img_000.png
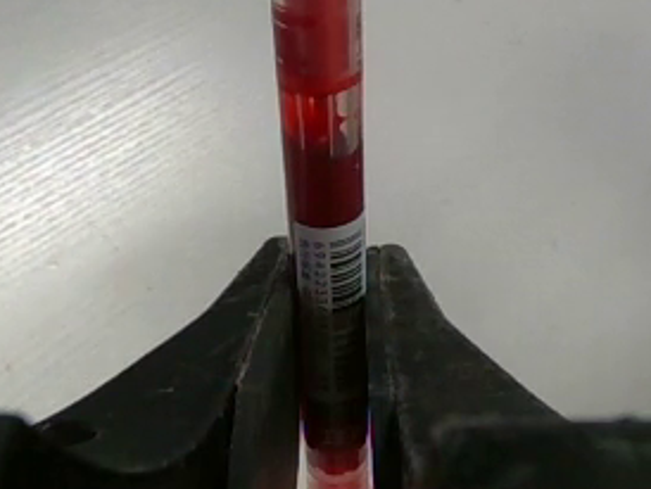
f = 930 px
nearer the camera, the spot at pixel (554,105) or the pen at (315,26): The pen at (315,26).
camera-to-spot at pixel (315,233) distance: 4.5 inches.
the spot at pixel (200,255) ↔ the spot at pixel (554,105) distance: 9.4 inches.
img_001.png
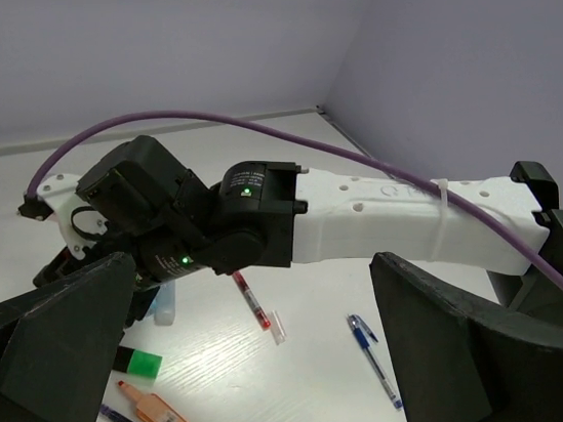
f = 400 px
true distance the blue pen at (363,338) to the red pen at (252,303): 6.4 inches.
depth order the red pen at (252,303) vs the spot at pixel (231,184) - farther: The red pen at (252,303).
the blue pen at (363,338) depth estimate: 21.9 inches.
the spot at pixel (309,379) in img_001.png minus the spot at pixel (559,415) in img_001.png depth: 17.1 inches.
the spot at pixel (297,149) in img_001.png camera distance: 33.9 inches.
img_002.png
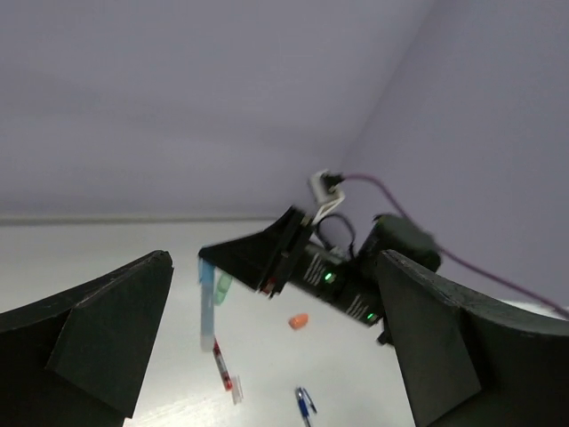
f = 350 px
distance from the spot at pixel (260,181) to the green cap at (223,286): 13.5 inches.
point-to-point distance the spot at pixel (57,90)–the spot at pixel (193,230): 15.9 inches.
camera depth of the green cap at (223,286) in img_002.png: 29.4 inches.
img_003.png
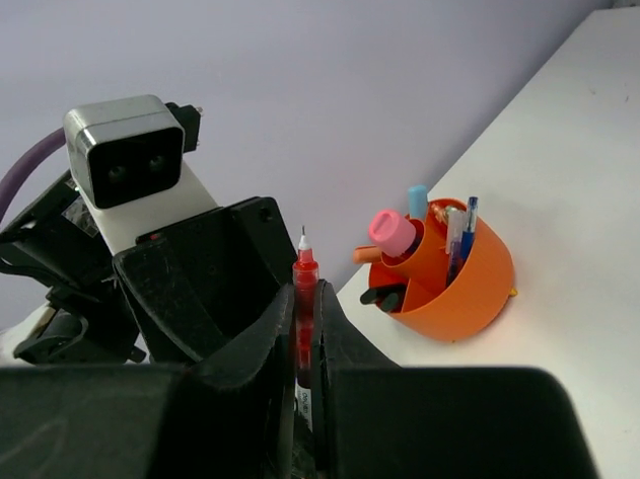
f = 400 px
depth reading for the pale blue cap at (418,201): 18.3 inches.
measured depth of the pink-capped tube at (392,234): 15.9 inches.
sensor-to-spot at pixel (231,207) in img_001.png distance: 11.0 inches.
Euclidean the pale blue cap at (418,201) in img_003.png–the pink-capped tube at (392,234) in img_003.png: 3.3 inches.
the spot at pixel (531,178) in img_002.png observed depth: 28.4 inches.
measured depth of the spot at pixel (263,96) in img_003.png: 22.8 inches.
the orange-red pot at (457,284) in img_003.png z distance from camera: 14.8 inches.
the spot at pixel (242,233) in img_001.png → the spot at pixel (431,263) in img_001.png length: 21.9 inches.
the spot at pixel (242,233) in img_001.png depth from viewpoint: 10.8 inches.
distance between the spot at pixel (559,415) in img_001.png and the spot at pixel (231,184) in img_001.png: 10.1 inches.
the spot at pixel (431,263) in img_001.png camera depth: 29.0 inches.
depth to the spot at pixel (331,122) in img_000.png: 4.1 inches.
